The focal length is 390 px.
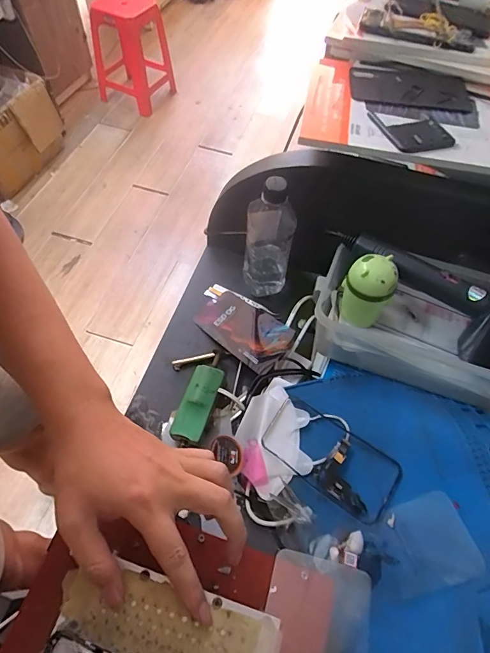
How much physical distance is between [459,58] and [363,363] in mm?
422

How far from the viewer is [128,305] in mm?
1556

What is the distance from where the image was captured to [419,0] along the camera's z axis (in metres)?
0.575

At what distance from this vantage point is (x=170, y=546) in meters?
0.287

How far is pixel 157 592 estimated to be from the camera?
0.301 metres

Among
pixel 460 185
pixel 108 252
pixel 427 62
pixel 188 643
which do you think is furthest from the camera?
pixel 108 252

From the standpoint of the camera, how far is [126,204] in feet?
6.073

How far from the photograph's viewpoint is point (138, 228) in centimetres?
176.4

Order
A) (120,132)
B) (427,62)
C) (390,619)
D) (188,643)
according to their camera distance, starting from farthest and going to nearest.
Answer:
(120,132)
(427,62)
(390,619)
(188,643)

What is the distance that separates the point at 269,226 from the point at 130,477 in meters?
0.364

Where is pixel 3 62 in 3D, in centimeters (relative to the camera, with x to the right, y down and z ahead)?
(-104.9, -114.7, 168.4)

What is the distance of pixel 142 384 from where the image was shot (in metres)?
0.528

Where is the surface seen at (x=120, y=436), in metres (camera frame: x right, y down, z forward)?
(-0.104, 0.092, 0.322)

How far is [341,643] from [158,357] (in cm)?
38.1

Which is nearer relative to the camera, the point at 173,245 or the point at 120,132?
the point at 173,245

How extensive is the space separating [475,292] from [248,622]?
38.7cm

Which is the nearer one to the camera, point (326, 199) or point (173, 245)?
point (326, 199)

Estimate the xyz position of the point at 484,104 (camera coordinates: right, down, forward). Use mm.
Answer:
(300, -279, 486)

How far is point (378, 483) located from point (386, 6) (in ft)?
2.221

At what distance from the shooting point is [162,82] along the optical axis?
2302 mm

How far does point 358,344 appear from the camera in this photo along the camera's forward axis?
47.6 centimetres

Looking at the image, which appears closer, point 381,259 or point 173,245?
point 381,259

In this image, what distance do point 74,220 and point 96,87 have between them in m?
1.061
